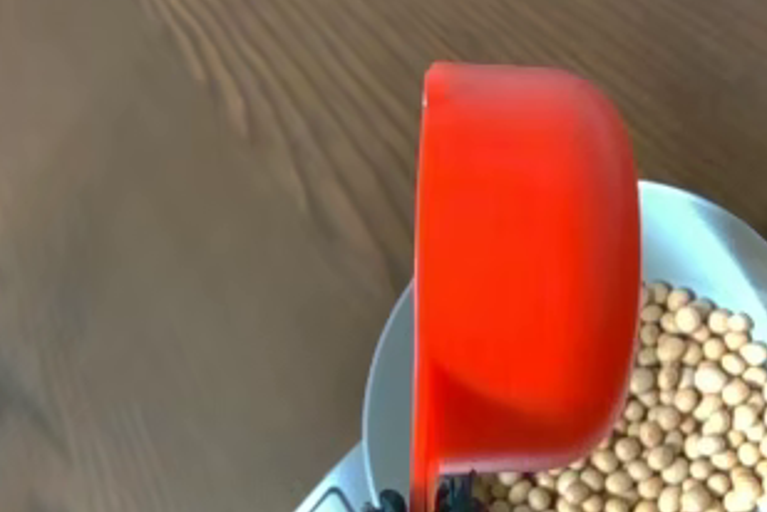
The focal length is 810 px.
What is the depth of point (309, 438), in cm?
34.2
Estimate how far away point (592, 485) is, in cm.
21.9
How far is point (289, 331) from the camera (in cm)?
36.8
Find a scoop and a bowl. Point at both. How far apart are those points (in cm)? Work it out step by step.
Scoop: at (527, 227), depth ≈ 9.1 cm
Bowl: at (703, 252), depth ≈ 20.6 cm
Offset across the image ≈ 6.3 cm
Depth offset = 20.6 - 9.1 = 11.5 cm
Total distance = sqrt(offset across the image^2 + depth offset^2) = sqrt(6.3^2 + 11.5^2) = 13.1 cm
